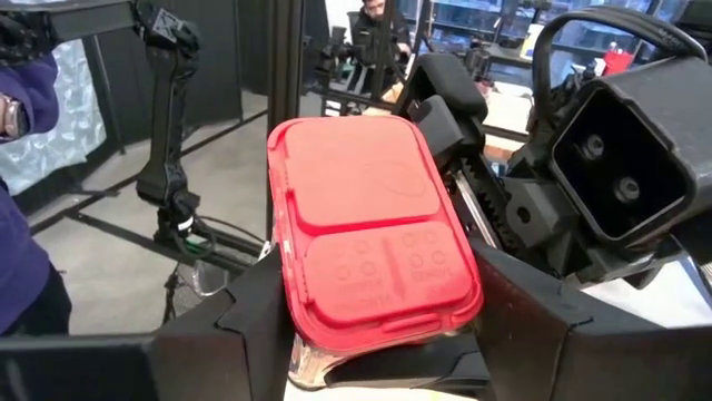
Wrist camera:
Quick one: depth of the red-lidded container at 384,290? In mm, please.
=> I'd estimate 79 mm.
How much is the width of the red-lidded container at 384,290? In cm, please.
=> About 4.5 cm across.
